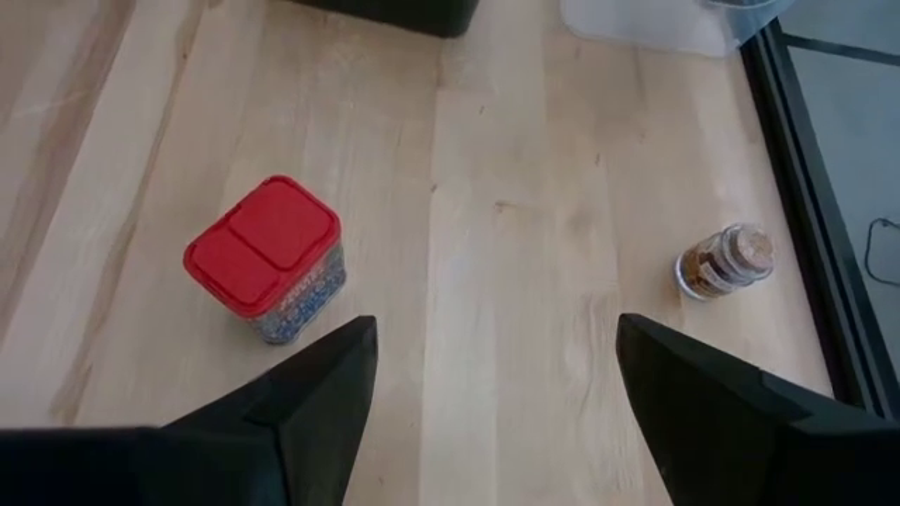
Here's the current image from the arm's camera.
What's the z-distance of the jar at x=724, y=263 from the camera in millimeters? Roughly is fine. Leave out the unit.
297

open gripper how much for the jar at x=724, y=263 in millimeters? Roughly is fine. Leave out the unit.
39

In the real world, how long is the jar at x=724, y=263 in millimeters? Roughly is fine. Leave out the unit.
66

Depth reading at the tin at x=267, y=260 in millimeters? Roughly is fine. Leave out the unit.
209

